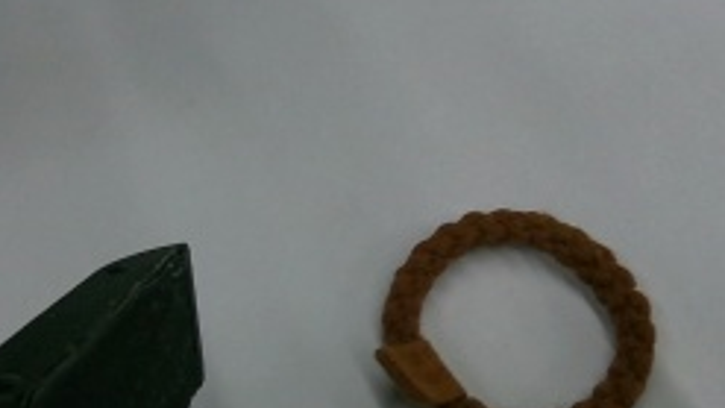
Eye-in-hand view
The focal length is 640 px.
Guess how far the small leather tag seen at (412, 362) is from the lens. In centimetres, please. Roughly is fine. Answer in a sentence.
The depth of the small leather tag seen at (412, 362) is 12 centimetres.

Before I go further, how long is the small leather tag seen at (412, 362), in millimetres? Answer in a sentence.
From one end to the other, the small leather tag seen at (412, 362) is roughly 14 millimetres.

